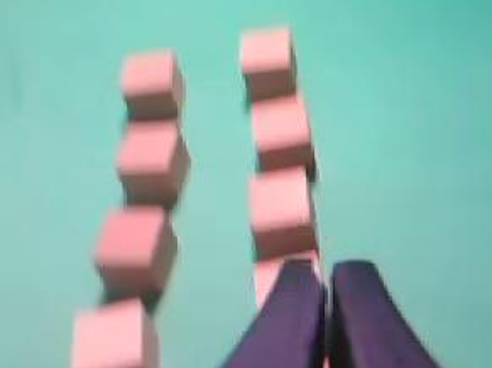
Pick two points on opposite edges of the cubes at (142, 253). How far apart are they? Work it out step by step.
Real size ≈ 3.8 cm
Edge pixels: (97, 253), (174, 253)
Size in the image = 174 - 97 = 77 px
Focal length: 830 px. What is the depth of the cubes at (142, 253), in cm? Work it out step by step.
Distance = focal length · real size / size in the image = 830 · 3.8 / 77 = 41.0 cm
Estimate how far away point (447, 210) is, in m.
0.43
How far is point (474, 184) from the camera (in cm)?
44.4
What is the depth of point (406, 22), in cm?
56.2
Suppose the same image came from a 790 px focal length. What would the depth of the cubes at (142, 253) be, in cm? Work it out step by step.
Distance = focal length · real size / size in the image = 790 · 3.8 / 77 = 39.0 cm
